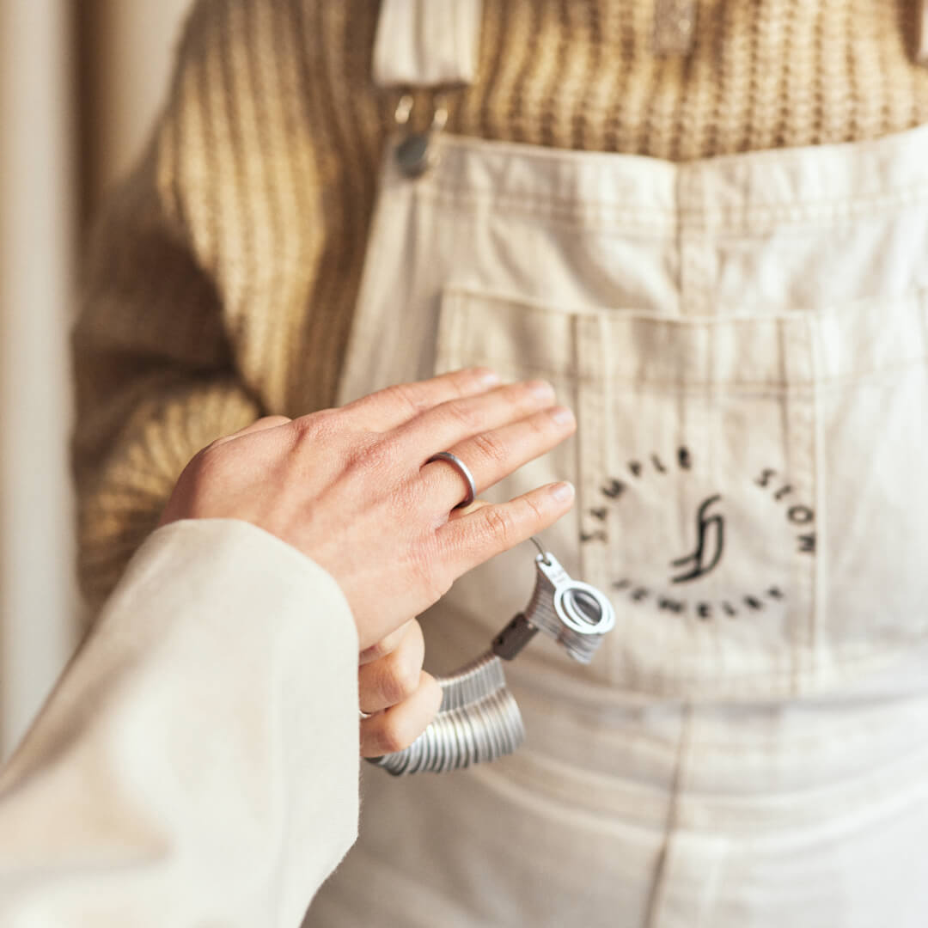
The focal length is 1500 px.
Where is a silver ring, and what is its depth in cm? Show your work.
Location: (461, 472)
Edges: (442, 451), (473, 500)
Span in the image = sqrt((473 - 442)^2 + (500 - 451)^2) = 58 px
Real span: about 1.9 cm
Distance from the camera = focal length * real span / span in the image = 1500 * 1.9 / 58 = 49.1 cm
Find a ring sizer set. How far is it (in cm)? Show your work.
Location: (484, 680)
Edges: (398, 776), (588, 584)
Span in the image = sqrt((588 - 398)^2 + (776 - 584)^2) = 270 px
Real span: about 9.3 cm
Distance from the camera = focal length * real span / span in the image = 1500 * 9.3 / 270 = 51.7 cm
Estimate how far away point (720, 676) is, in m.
0.625
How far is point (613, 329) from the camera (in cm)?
63.0
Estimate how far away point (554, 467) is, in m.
0.619
